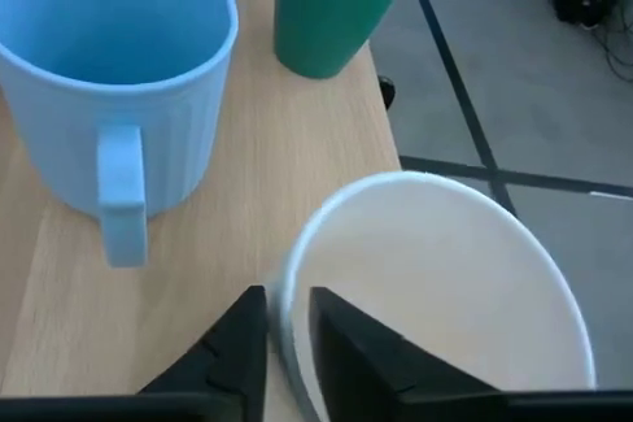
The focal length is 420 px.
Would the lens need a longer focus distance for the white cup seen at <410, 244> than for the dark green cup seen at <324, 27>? no
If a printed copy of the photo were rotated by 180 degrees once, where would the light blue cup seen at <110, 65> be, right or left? right
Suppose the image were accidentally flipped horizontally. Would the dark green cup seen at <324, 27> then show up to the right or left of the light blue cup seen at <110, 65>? left
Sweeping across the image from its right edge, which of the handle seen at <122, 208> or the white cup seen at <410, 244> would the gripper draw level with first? the white cup
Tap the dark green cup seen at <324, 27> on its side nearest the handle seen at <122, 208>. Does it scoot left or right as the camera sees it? right
